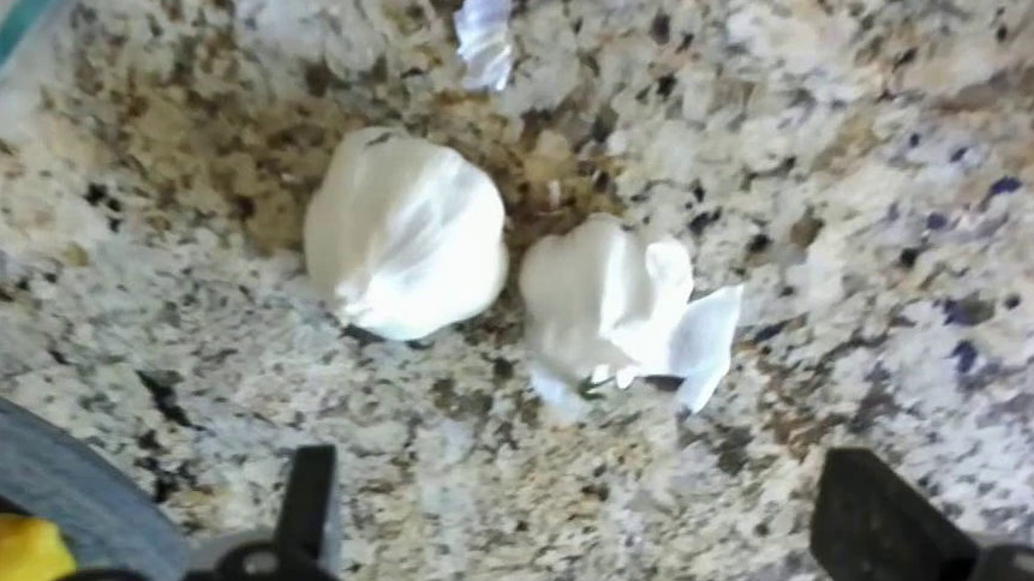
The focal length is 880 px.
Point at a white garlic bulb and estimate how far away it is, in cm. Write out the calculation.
Position in the image: (404, 215)
Endpoints: (310, 205), (506, 275)
Span in the image = √((506 − 310)² + (275 − 205)²) = 208 px
Real span ≈ 6.0 cm
Distance from the camera = focal length × real span ÷ span in the image = 880 × 6.0 ÷ 208 = 25.4 cm
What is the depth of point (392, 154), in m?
0.24
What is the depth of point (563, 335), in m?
0.25
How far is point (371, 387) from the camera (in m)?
0.31
